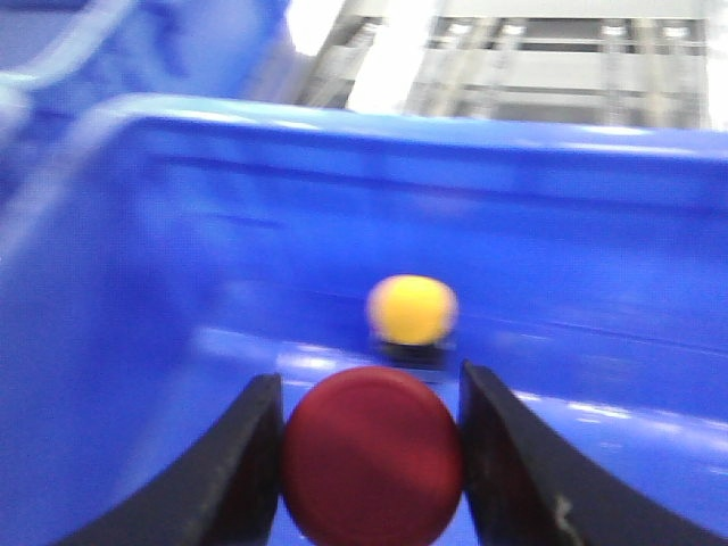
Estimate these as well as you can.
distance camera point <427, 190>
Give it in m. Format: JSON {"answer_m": 0.247}
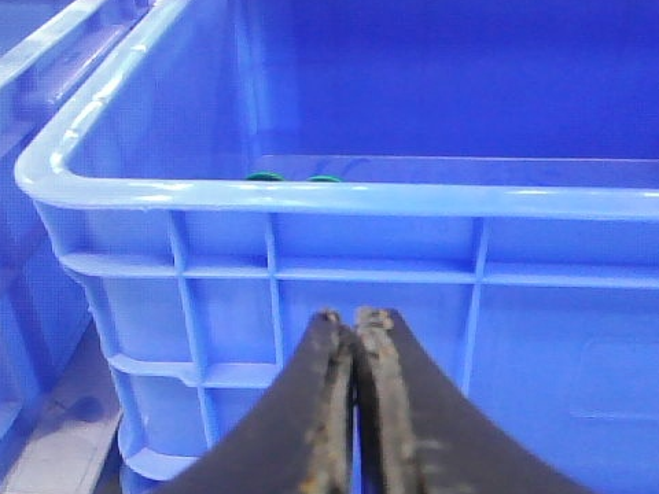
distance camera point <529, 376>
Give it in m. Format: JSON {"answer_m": 0.238}
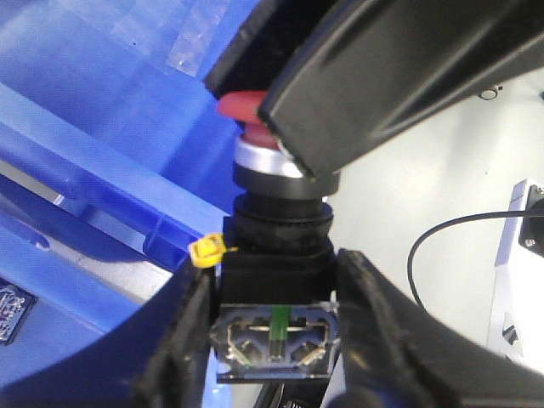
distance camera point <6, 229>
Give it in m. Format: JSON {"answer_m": 0.165}
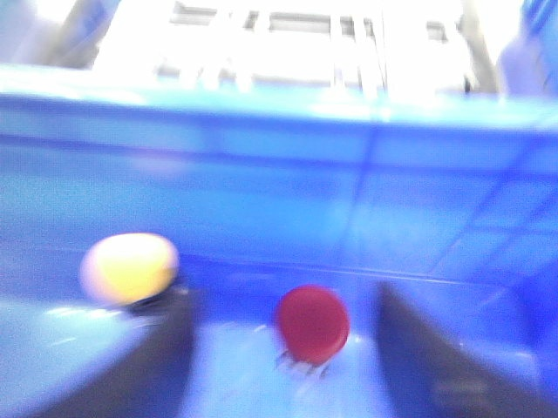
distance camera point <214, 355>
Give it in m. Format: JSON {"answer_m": 0.277}
